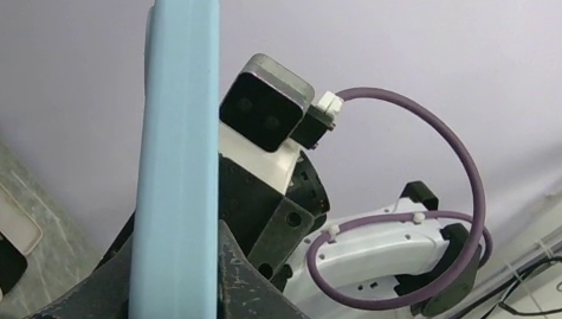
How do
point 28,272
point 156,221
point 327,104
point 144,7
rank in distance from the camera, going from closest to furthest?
point 156,221 < point 327,104 < point 28,272 < point 144,7

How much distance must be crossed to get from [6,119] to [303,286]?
1.972 feet

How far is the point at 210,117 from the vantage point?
0.083 meters

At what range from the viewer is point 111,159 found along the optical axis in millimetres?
798

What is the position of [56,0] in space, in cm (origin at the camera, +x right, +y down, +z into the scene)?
(-34.6, -24.5, 74.9)

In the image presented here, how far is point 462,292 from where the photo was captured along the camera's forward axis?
54.8 centimetres

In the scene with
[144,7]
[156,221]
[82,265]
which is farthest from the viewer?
[144,7]

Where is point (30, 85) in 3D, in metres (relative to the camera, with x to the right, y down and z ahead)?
(-0.400, -0.118, 0.770)

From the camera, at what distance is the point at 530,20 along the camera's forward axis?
85.3cm

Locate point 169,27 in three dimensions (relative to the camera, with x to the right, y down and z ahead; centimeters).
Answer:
(-2.0, -2.3, 8.8)

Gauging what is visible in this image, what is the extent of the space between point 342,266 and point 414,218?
0.093m

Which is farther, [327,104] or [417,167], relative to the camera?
[417,167]

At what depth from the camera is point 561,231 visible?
85.7 cm

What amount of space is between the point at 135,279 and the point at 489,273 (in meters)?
0.914

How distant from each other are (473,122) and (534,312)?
0.311 metres

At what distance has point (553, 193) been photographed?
93.0 centimetres

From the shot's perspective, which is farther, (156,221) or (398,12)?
(398,12)

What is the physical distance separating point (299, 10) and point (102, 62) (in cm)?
31.4

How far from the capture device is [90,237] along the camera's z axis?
0.783m

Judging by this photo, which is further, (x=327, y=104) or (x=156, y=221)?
(x=327, y=104)

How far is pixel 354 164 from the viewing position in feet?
2.764

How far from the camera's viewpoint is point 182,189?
76 mm

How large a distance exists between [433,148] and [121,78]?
510 millimetres
